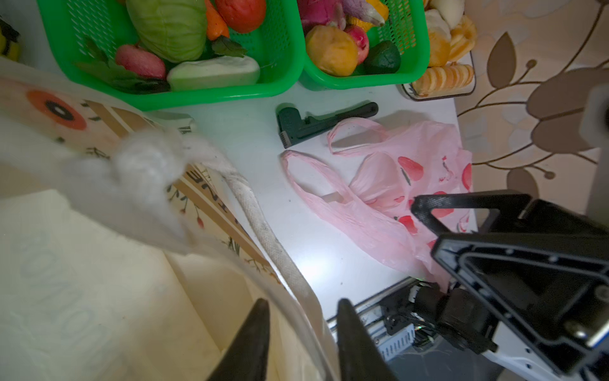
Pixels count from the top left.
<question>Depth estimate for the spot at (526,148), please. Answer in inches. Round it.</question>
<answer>About 20 inches.</answer>
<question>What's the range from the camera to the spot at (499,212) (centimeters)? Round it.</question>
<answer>About 16 centimeters.</answer>
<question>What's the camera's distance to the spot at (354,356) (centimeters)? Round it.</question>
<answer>About 6 centimeters.</answer>
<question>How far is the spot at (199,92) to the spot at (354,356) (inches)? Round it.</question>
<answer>About 11 inches.</answer>
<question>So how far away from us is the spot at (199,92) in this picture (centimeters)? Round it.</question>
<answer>About 25 centimeters.</answer>
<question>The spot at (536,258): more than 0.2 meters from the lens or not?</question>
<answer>No.</answer>
